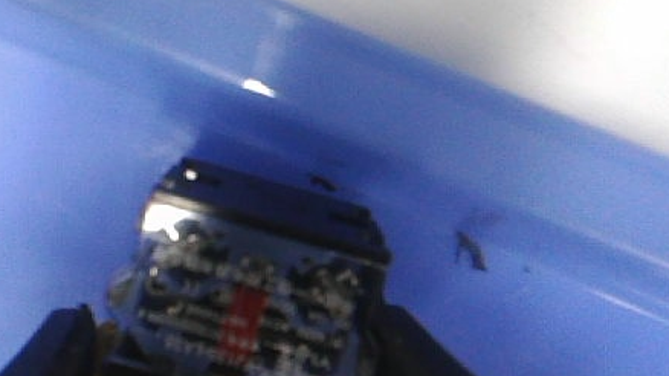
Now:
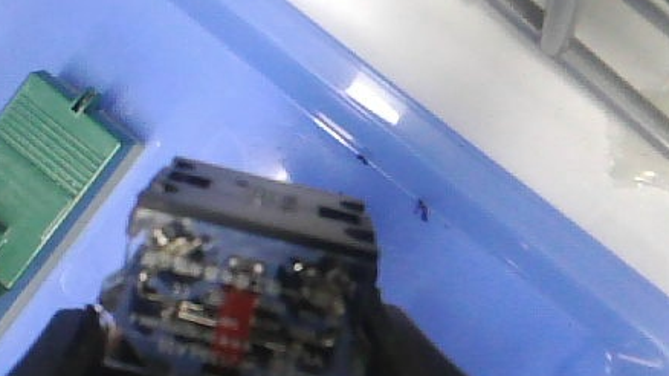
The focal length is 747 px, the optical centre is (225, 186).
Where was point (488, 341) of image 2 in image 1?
out of view
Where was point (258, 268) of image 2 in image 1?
moved
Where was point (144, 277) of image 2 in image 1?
moved
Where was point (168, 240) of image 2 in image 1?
moved
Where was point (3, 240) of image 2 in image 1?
out of view
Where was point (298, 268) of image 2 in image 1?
moved
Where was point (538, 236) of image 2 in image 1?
out of view
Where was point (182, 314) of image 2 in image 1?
moved
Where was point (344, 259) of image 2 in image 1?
on the gripper
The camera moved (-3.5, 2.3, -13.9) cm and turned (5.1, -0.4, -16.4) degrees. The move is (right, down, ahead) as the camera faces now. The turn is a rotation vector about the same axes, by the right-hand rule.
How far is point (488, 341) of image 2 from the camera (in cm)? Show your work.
Match in image 1: out of view, so can't triangulate
Estimated depth ≈ 27.2 cm
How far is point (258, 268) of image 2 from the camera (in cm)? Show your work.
Match in image 1: it moved, so can't triangulate
Estimated depth ≈ 10.5 cm
